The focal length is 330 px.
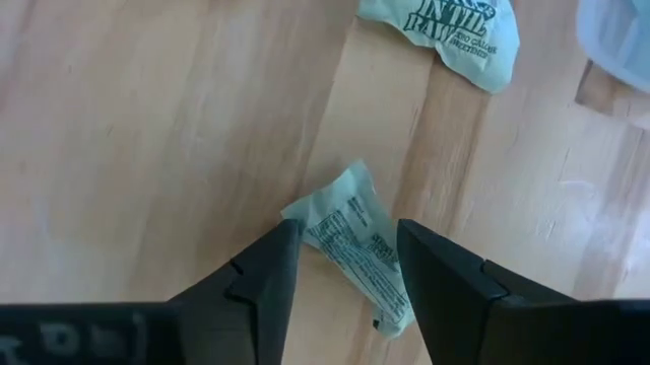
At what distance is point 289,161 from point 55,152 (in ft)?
0.224

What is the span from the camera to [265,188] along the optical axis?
0.105 metres

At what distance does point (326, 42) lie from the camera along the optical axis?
104 millimetres

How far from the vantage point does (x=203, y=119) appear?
0.101 metres

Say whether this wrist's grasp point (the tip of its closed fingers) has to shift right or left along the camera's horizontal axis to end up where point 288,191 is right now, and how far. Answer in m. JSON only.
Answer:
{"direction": "left", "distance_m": 0.022}

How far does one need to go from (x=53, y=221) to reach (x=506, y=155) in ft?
0.481

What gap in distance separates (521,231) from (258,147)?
9.7 centimetres

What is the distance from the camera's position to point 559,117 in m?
0.117

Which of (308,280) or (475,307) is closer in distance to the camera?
(475,307)

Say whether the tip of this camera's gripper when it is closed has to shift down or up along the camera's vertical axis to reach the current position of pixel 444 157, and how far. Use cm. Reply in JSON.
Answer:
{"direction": "up", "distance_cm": 2.6}

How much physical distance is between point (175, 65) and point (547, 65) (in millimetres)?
124

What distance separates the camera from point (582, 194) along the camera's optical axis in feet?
0.397

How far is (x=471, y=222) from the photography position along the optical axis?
0.115 metres

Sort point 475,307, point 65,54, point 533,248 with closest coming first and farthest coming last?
point 475,307
point 65,54
point 533,248

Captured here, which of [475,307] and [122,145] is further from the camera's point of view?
[122,145]

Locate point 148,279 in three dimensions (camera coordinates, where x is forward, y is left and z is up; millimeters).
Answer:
(102, 54, -31)

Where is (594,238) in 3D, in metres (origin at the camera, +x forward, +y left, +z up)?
(0.123, -0.102, -0.022)

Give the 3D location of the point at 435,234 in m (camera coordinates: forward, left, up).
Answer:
(0.095, -0.032, -0.016)

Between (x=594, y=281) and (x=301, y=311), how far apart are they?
0.111m

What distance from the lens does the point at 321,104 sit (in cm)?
10.5

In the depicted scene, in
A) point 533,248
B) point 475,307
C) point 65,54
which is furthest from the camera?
point 533,248

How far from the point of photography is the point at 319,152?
0.106 m

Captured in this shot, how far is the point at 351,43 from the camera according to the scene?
4.14 inches

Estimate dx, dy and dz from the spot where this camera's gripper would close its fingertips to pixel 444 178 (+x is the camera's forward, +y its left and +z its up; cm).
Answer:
(0.4, -3.1, 1.9)

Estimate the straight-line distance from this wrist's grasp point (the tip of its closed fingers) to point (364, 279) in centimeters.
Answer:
1.5

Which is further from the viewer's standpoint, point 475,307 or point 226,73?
point 226,73

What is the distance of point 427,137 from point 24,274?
13.0 centimetres
